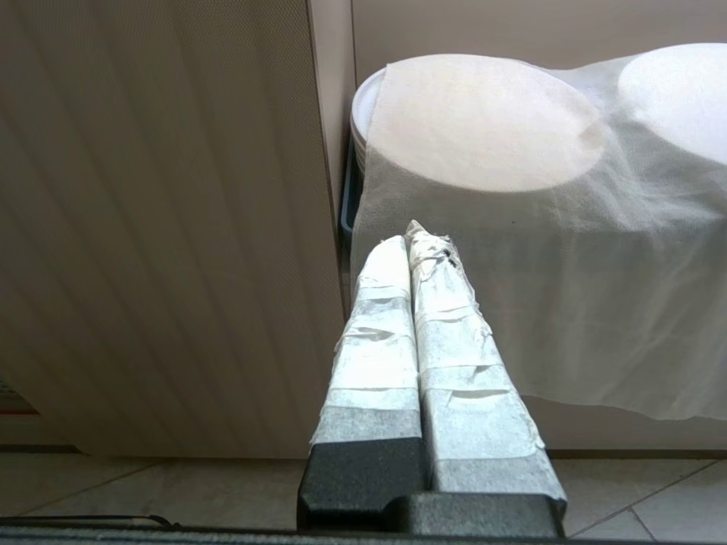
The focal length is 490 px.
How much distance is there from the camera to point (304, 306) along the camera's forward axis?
452 millimetres

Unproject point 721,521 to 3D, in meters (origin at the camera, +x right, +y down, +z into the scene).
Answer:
(0.491, 0.342, 0.649)

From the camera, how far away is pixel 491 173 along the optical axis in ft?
1.311

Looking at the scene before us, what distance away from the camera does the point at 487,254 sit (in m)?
0.413

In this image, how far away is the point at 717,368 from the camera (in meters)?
0.514

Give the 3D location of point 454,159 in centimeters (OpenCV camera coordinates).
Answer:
(7.7, -9.6, 40.9)

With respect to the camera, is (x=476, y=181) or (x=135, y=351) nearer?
(x=476, y=181)

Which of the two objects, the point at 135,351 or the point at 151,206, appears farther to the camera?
the point at 135,351

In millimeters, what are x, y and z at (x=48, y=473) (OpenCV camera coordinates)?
(-488, 312, 749)

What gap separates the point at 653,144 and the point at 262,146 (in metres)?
0.347

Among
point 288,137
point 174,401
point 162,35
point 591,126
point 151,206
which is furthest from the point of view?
point 174,401

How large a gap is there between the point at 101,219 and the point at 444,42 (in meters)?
0.471

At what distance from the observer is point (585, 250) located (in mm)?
405

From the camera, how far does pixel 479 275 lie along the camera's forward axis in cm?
42.9

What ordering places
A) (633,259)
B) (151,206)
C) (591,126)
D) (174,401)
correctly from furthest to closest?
(174,401) > (591,126) > (633,259) > (151,206)

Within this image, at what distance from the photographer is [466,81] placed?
48.8 centimetres

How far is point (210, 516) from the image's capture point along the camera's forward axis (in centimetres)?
69.7

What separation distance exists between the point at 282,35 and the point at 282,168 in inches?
3.60

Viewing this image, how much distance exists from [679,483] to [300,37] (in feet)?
2.535

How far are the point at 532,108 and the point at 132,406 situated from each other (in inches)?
22.61

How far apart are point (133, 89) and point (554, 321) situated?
1.311 feet

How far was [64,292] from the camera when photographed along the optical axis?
0.453 m

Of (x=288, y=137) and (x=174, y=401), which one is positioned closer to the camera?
(x=288, y=137)
